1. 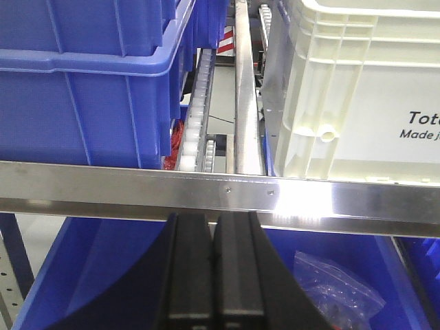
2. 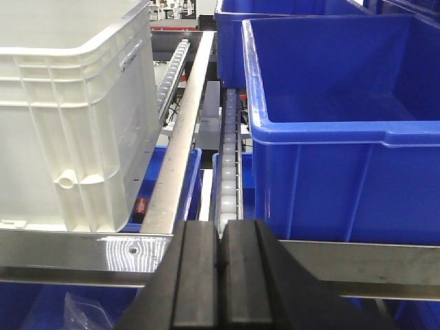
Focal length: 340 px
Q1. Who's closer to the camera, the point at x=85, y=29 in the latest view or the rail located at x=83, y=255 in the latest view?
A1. That would be the rail located at x=83, y=255 in the latest view.

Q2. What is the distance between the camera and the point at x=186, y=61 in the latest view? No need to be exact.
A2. 116 centimetres or so.

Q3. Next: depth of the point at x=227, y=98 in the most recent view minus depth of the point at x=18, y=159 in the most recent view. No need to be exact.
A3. About 42 centimetres further away.

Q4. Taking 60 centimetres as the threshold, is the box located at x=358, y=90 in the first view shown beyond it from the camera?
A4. no

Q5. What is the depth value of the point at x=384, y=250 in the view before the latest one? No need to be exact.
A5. I'd say 77 centimetres.

